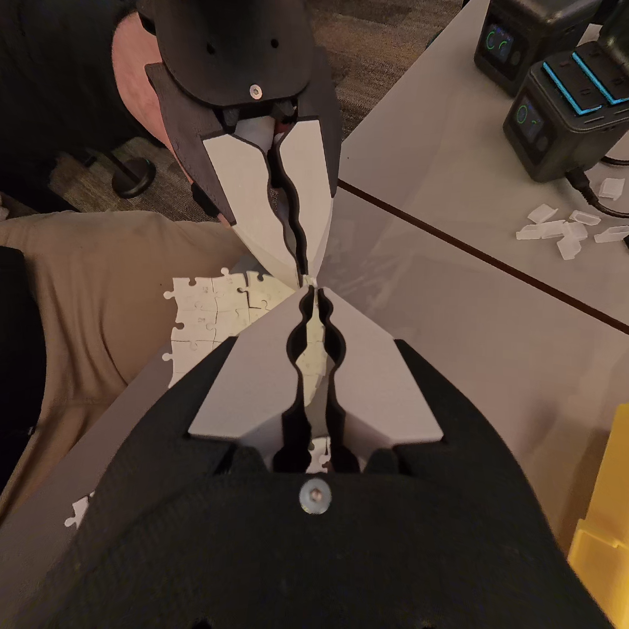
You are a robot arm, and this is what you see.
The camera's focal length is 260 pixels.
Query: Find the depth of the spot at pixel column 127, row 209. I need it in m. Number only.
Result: 1.335
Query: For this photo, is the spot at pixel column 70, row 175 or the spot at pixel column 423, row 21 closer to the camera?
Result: spot at pixel column 423, row 21
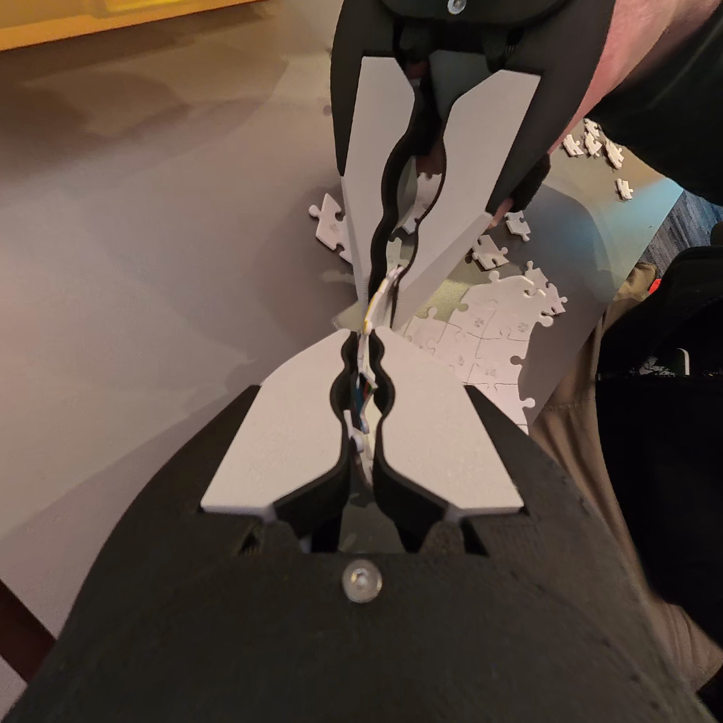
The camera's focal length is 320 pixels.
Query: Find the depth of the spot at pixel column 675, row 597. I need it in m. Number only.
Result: 0.250
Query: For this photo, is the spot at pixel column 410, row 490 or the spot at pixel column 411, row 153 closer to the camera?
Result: spot at pixel column 410, row 490
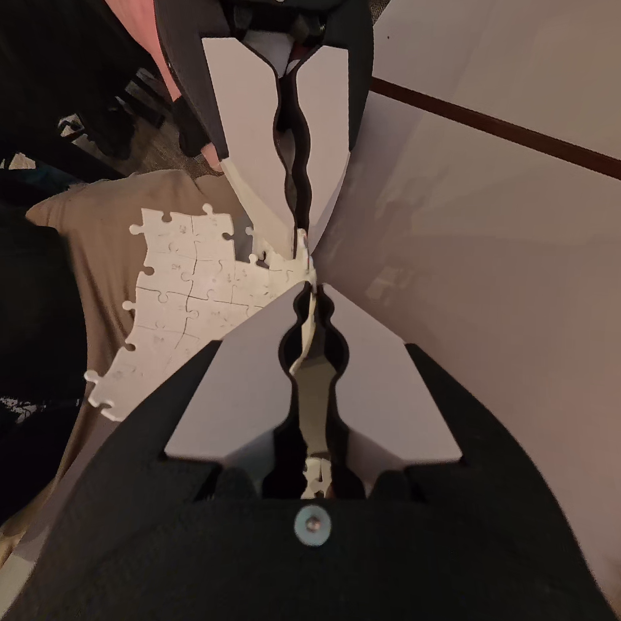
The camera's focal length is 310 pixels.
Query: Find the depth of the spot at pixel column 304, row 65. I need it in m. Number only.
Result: 0.134
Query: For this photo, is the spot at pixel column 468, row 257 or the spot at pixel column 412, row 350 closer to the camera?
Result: spot at pixel column 412, row 350
